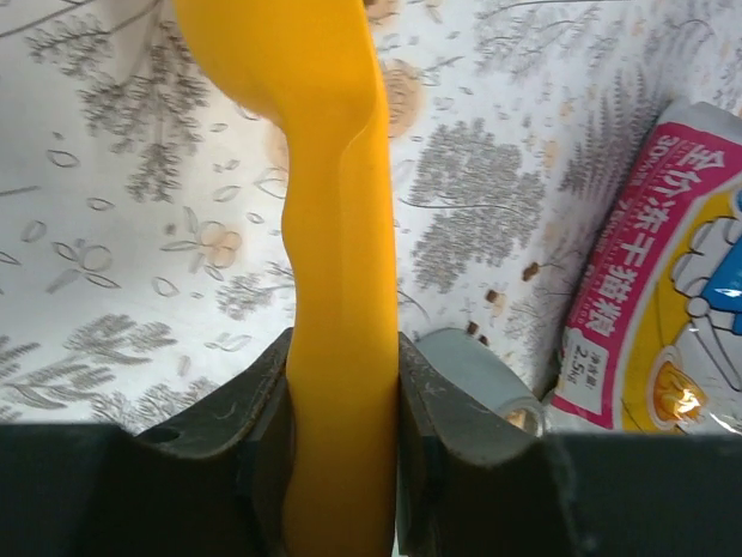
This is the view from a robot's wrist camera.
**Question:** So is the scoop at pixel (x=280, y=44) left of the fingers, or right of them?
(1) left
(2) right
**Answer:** (1)

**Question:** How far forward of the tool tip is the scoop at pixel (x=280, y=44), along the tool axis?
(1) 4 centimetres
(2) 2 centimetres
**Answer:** (2)

